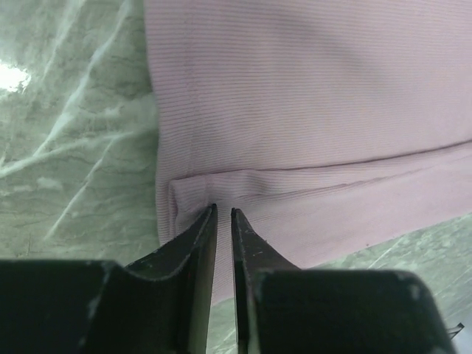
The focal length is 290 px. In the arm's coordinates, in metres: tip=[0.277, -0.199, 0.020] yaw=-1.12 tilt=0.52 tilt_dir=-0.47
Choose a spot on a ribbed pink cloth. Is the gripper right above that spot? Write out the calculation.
Ribbed pink cloth: pixel (317, 117)
Going straight down, the gripper lands at: (218, 205)
Error right in the image: about 0.059 m
Error up in the image: about 0.041 m
Image right, in the arm's axes = (cos(yaw), sin(yaw)) = (cos(-1.12), sin(-1.12)) = (0.436, -0.900)
Image up, in the arm's axes = (-sin(yaw), cos(yaw)) = (0.900, 0.436)
Move = error right * image right + error up * image up = 0.059 * (0.436, -0.900) + 0.041 * (0.900, 0.436) = (0.063, -0.035) m
New position = tip + move = (0.277, -0.199) + (0.063, -0.035) = (0.340, -0.234) m
Length of the move = sqrt(0.063^2 + (-0.035)^2) = 0.072 m
Lined up (within 0.02 m)? 0.072 >= 0.02, so no
